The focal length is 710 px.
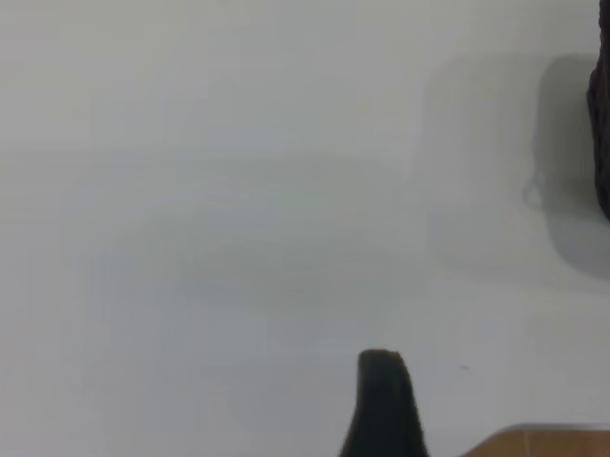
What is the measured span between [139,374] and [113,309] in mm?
51

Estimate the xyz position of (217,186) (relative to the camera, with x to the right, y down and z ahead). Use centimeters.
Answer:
(-6.7, -3.2, 53.9)

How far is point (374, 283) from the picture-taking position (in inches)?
19.96

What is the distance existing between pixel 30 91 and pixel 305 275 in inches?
10.74

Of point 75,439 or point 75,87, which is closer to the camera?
point 75,439

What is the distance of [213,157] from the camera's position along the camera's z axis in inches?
21.66

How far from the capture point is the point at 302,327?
1.608 feet

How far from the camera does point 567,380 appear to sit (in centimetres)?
47.9

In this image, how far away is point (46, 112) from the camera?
0.565 metres

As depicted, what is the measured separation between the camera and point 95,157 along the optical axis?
0.547m

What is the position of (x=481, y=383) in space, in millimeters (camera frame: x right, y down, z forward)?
(117, 104, 476)

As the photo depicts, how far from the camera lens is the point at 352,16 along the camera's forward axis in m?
0.619

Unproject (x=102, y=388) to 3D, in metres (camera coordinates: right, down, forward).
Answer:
(-0.134, 0.106, 0.467)

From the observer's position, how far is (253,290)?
50.1 centimetres

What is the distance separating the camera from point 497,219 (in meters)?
0.533

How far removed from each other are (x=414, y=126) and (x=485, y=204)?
0.283 feet

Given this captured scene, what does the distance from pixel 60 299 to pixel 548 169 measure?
376 mm

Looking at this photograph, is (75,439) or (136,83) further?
(136,83)

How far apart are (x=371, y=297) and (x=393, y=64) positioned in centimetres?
21.1

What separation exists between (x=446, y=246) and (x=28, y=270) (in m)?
0.302
